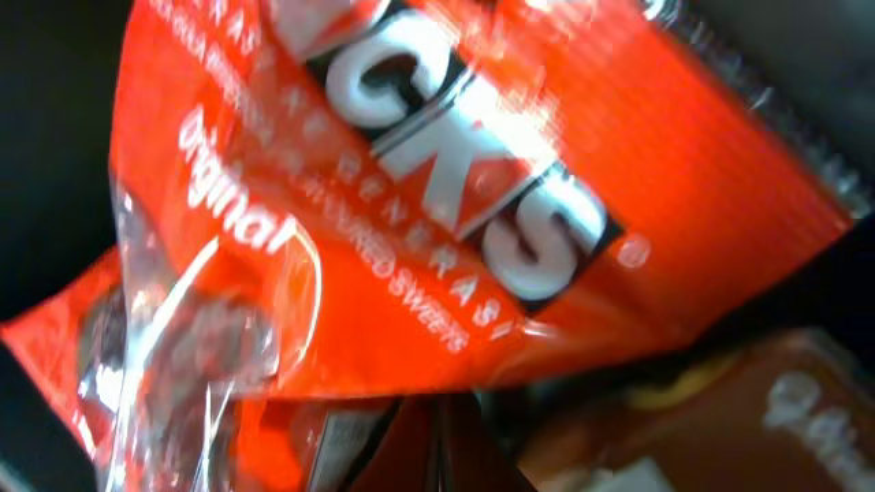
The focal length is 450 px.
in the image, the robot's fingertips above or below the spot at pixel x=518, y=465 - above
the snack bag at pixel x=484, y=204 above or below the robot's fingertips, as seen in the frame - above
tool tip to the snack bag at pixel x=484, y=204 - 5 cm
